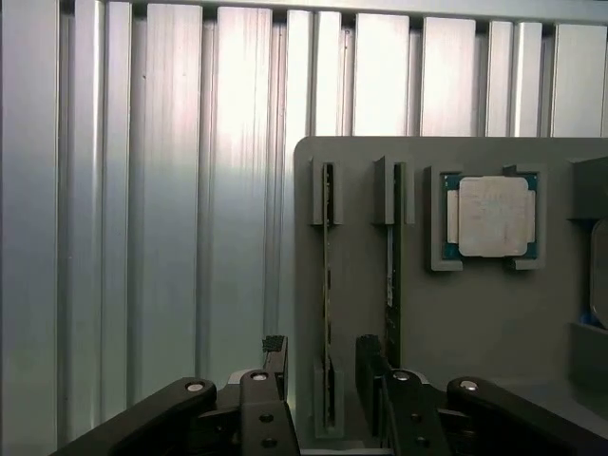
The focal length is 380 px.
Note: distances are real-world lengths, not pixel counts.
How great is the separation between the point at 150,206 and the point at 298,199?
8.5 centimetres

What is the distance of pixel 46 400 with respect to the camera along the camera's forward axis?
21.5 cm

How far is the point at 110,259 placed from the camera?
0.21m

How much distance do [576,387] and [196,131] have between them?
0.877ft

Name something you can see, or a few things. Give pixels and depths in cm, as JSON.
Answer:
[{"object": "ram", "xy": [328, 284], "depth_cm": 19.6}, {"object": "grey holder block", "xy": [351, 237], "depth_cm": 21.0}, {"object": "square silver processor", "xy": [493, 218], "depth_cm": 20.0}]

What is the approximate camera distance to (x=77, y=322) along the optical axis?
21.5 centimetres

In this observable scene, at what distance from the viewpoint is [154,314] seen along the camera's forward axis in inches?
8.50

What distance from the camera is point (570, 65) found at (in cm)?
22.1

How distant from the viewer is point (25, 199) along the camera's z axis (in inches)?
8.34

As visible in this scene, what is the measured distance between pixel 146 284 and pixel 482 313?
0.637 ft

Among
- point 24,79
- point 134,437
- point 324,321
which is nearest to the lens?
point 134,437

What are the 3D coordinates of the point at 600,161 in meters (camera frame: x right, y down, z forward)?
(0.158, -0.038, 0.196)

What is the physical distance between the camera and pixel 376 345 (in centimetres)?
14.1

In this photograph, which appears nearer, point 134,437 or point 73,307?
point 134,437

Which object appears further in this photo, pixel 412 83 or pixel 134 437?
pixel 412 83

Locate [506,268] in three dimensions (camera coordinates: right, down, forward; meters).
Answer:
(0.117, 0.021, 0.214)

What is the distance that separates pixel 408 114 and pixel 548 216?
10.0 cm

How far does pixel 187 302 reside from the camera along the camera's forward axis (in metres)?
0.22
